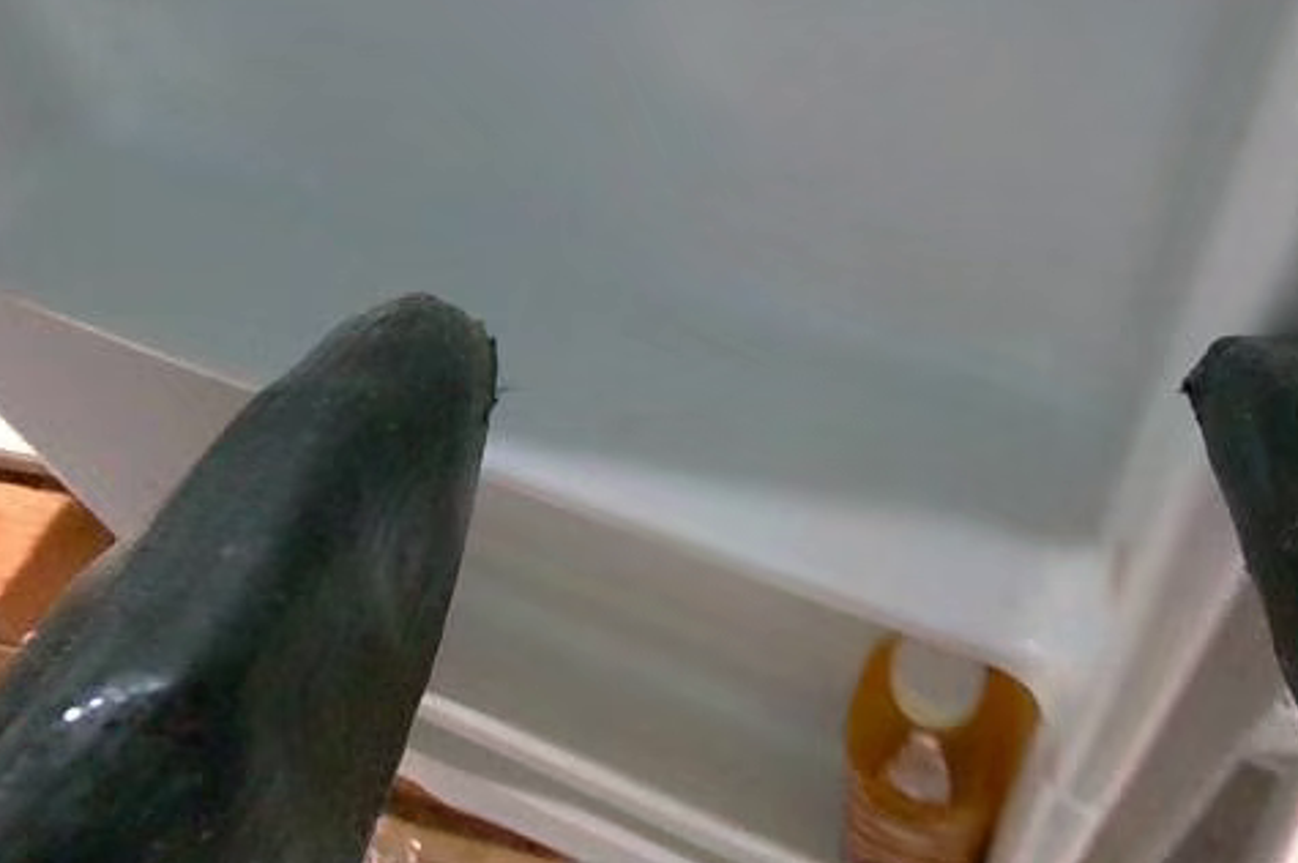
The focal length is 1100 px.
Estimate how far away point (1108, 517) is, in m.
0.210
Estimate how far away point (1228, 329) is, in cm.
11.8
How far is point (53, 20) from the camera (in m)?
0.311
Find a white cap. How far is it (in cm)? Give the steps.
Pixel: (938, 686)
Opposite edges: (891, 675), (977, 704)
Span in pixels = √((977 - 891)² + (704 - 675)²) = 91 px
Real span ≈ 3.0 cm
Distance from the camera = focal length × real span / span in pixels = 1100 × 3.0 / 91 = 36.3 cm
